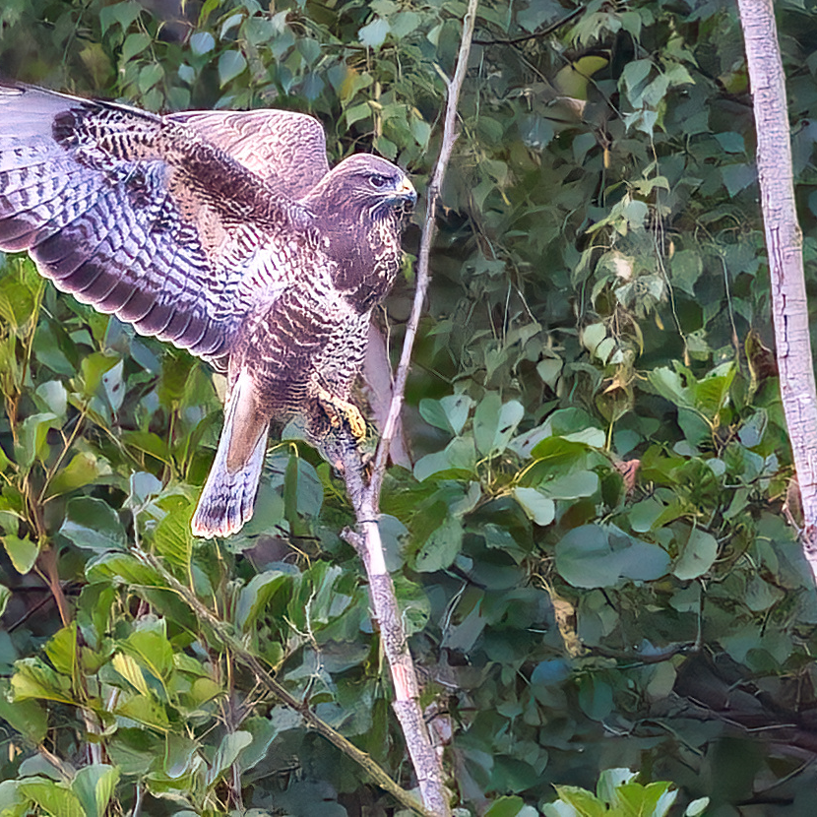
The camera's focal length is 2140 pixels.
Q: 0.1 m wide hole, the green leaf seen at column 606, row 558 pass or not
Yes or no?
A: yes
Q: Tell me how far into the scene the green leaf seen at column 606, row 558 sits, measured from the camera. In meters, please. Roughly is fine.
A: 2.06
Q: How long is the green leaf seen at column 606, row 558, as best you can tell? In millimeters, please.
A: 110
